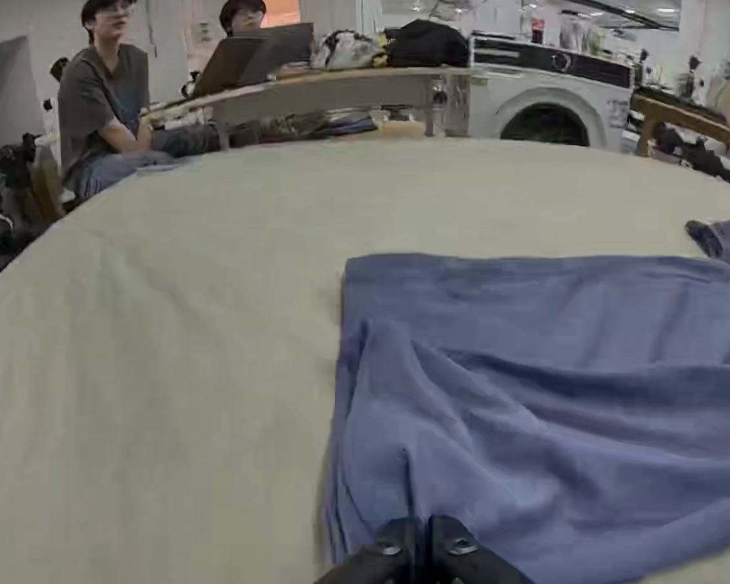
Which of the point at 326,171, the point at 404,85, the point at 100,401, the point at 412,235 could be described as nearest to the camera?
the point at 100,401

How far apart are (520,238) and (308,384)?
0.278 meters

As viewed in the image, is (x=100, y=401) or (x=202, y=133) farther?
(x=202, y=133)

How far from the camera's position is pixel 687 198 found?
1.806ft

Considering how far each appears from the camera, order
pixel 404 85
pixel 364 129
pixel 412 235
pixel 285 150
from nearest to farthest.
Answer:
1. pixel 412 235
2. pixel 285 150
3. pixel 404 85
4. pixel 364 129

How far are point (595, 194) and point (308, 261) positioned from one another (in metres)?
0.471

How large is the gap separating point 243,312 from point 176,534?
0.595 ft

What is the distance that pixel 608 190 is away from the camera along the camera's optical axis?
535 millimetres

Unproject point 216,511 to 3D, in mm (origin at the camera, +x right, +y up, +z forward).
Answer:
(-84, -112, 161)

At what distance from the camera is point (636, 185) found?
1.898 feet

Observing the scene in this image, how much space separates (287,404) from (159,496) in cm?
9.8

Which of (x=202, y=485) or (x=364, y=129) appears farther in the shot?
(x=364, y=129)

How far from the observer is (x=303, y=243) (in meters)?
0.387

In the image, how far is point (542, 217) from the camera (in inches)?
16.69

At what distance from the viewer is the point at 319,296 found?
11.97 inches

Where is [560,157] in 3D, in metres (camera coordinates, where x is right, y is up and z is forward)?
(0.429, 0.328, 0.727)

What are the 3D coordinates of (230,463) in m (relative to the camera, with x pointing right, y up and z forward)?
(-0.080, -0.094, 0.185)

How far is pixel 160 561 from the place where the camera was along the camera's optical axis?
0.453 feet

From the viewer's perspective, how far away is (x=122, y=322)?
308 mm

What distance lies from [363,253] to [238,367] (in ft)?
0.547

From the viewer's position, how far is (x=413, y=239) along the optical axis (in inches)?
14.81

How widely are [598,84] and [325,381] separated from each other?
1.340 m

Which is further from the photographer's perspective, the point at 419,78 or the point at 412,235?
the point at 419,78
